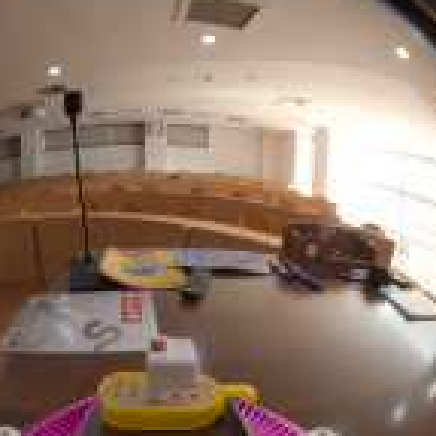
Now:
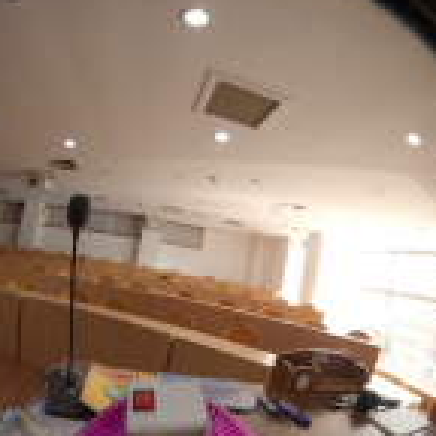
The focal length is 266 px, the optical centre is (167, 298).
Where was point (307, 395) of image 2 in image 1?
[318, 264]
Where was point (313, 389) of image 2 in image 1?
[323, 259]
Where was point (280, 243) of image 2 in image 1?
[287, 138]
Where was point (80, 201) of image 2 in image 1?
[73, 94]
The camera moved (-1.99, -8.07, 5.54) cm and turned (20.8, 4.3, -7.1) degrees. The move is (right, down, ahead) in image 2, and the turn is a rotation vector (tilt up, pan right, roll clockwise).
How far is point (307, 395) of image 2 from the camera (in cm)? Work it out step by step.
Match in image 1: (318, 264)
Lens distortion: too large to triangulate
Estimated depth ≈ 73.6 cm
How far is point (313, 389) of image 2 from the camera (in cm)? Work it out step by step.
Match in image 1: (323, 259)
Lens distortion: too large to triangulate
Estimated depth ≈ 73.6 cm
